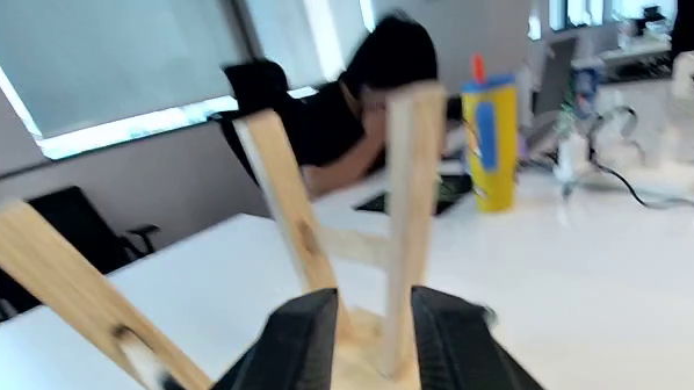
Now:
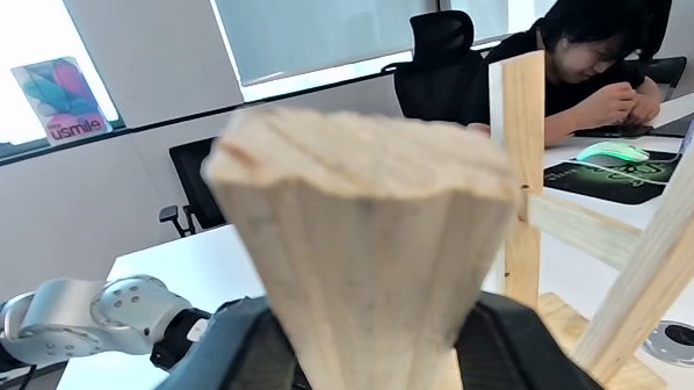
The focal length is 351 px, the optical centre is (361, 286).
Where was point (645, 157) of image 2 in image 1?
[441, 180]
